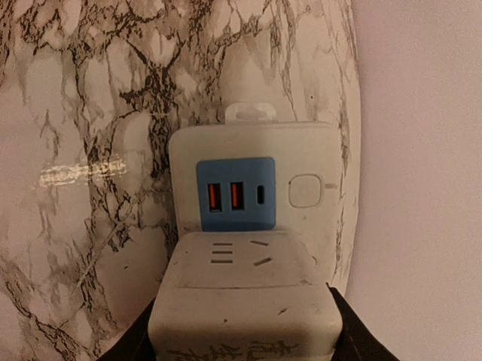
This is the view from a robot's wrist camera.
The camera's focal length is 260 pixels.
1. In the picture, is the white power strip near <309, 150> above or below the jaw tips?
Above
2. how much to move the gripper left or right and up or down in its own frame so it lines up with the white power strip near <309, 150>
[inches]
1.2 inches to the right, 2.1 inches up
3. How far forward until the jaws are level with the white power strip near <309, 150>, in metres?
0.037 metres
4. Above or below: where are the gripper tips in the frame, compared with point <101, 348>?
Above
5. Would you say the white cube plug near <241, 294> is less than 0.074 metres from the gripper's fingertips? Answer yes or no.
Yes
